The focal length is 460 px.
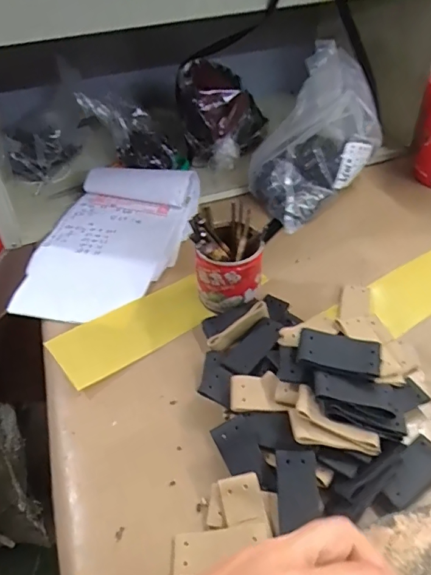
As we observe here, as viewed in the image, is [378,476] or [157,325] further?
[157,325]

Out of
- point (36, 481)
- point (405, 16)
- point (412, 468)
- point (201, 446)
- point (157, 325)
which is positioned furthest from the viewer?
point (36, 481)

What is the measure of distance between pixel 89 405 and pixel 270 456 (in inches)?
5.96

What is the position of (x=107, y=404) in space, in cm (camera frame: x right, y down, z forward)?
(-8.9, 9.7, 37.8)

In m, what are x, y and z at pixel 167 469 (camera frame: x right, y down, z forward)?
(-0.036, 0.135, 0.340)

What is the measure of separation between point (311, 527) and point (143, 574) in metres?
0.127

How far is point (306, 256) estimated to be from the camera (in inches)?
19.61

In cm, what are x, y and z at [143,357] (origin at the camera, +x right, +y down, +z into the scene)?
(-6.4, 6.3, 41.2)

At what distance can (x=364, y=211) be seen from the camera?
55.2cm

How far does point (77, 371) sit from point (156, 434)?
87 mm

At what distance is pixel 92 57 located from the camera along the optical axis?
0.597 metres

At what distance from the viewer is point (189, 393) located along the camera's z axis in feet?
1.264

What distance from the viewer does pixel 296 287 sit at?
467mm

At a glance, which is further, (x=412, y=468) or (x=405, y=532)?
(x=412, y=468)

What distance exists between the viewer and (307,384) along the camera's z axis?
0.339 meters

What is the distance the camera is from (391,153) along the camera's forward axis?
637mm

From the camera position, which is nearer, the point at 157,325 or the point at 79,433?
the point at 79,433

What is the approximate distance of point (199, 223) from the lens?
0.416 meters

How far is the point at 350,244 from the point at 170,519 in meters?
0.341

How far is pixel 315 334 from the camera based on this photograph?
0.339 m

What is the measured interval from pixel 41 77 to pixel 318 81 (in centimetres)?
35.4

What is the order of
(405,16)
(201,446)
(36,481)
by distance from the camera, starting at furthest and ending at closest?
(36,481) > (405,16) > (201,446)

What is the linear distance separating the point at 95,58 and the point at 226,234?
343 millimetres
